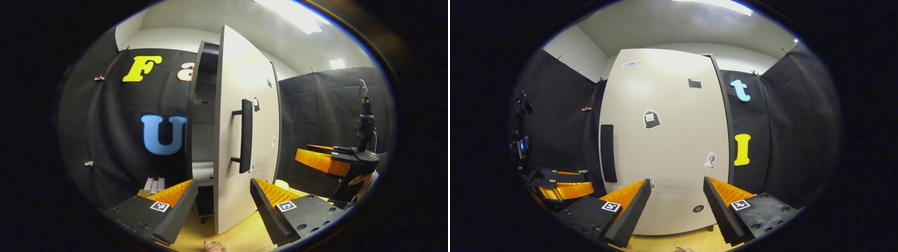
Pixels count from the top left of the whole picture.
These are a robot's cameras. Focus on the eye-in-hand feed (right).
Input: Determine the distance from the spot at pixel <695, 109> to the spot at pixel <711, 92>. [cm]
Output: 8.8
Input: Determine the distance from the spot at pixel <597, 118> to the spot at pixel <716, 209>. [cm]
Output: 113.9
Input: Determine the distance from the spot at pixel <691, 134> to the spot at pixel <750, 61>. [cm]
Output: 167.7
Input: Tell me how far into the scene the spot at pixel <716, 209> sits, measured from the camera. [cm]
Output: 7.5
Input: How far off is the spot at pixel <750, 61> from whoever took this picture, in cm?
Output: 102.7
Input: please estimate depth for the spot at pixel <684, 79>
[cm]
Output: 30.9
